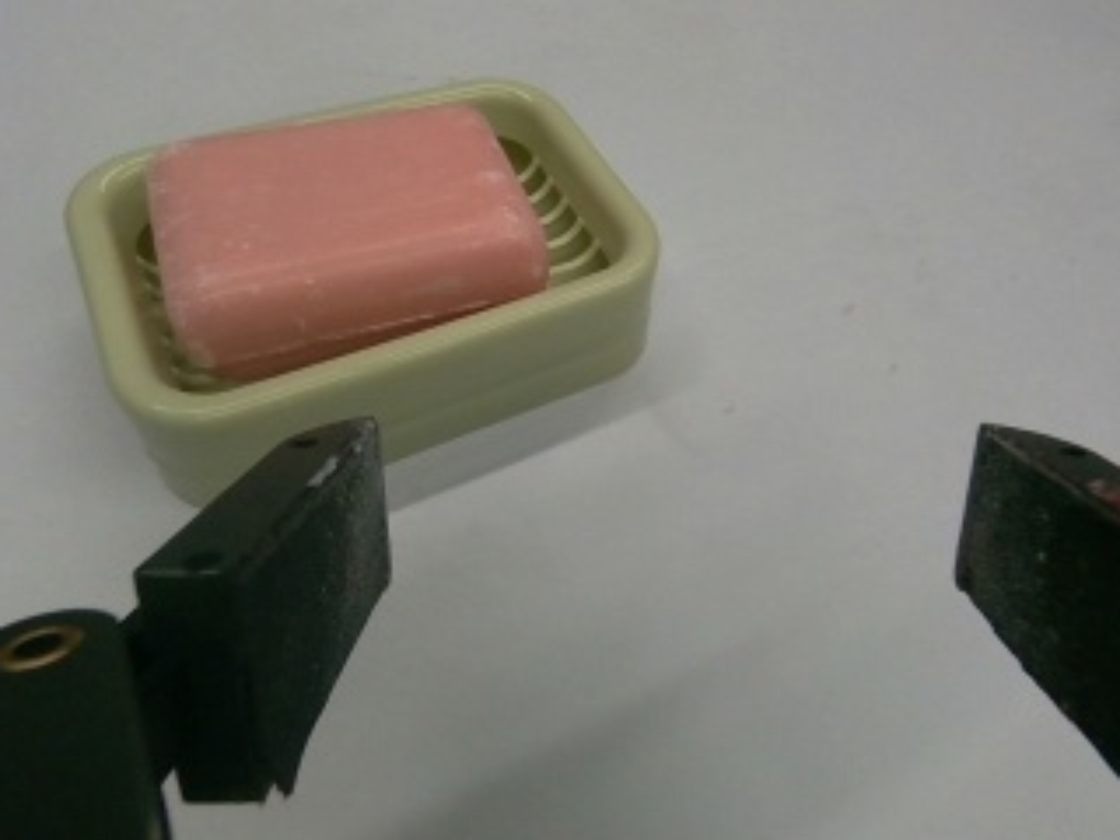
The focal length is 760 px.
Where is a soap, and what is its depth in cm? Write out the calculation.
Location: (337, 225)
Edge pixels: (158, 272), (526, 198)
Size in the image = sqrt((526 - 158)^2 + (272 - 198)^2) = 375 px
True size ≈ 7.4 cm
Depth = focal length * true size / size in the image = 760 * 7.4 / 375 = 15.0 cm
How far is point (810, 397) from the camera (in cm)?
20.1
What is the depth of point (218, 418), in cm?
14.3
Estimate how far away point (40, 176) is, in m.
0.213
